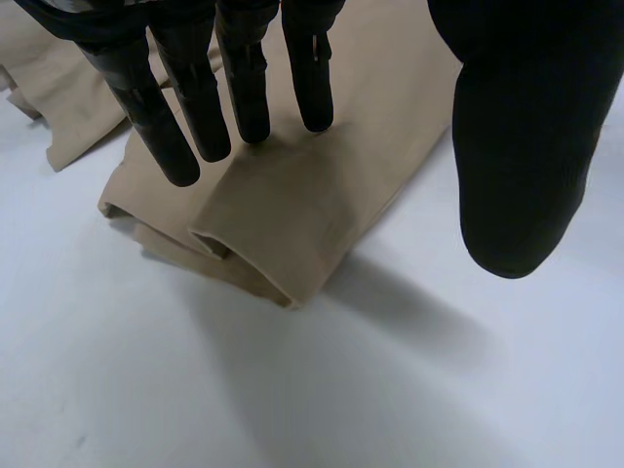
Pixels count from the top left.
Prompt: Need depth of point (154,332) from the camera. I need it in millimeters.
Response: Point (154,332) sits about 177 millimeters away.

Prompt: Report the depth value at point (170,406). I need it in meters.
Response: I'd say 0.157 meters.

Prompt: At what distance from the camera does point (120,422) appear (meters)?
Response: Estimated at 0.156 meters.

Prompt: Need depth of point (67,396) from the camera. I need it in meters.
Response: About 0.166 meters.

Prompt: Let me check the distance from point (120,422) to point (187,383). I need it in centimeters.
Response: The distance is about 3.0 centimeters.

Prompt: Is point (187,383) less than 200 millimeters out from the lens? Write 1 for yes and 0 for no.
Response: 1

